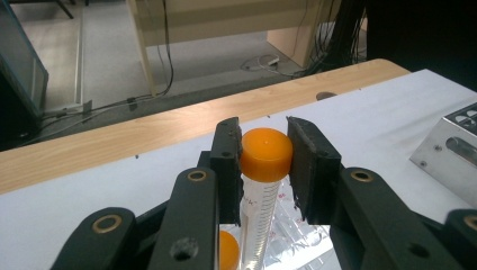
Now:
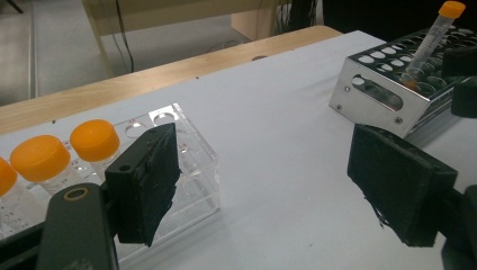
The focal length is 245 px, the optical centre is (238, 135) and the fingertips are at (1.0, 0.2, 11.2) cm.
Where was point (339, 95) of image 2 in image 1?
[425, 151]
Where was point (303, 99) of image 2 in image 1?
[380, 149]
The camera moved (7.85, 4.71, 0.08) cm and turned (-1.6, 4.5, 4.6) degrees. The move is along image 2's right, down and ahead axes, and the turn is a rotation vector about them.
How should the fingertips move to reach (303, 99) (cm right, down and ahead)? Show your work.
Match in image 1: (380, 149)
Lens distortion: small
Without the rotation = (380, 149) rotated by (1.6, -4.5, -4.6) degrees = (356, 132)
Disparity in x = 356 - 303 = 53 px
Pixels from centre = 356 - 238 = 118 px
Depth = (focal length * move right - pixels from centre * move ahead) / disparity = (245 * 7.85 - 118 * 0.08) / 53 = (1923.25 - 9.44) / 53 = 1913.81 / 53 = 36.1 cm
Right of the camera = (x - centre x) * depth / focal length = (303 - 238) * 36.1 / 245 = 9.6 cm
Down from the camera = (y - centre y) * depth / focal length = (99 - 135) * 36.1 / 245 = -5.3 cm
Offset = (right, down, depth) - fingertips = (9.6, -5.3, 36.1) - (1.0, 0.2, 11.2) = (8.6, -5.5, 24.9) cm
Between the fingers? no
